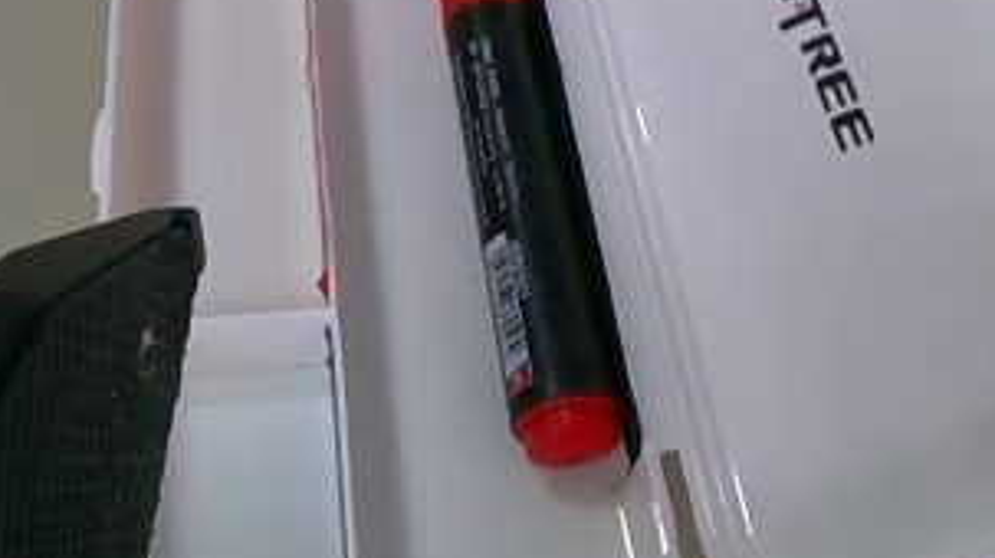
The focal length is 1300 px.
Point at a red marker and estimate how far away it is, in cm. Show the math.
Location: (517, 188)
Edges: (475, 200), (578, 178)
Apparent span = sqrt((578 - 475)**2 + (200 - 178)**2) = 105 px
True span ~ 1.9 cm
Depth = focal length * true span / apparent span = 1300 * 1.9 / 105 = 23.5 cm
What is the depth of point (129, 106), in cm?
24.1
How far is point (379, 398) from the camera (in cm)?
22.0
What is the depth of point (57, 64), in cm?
26.4
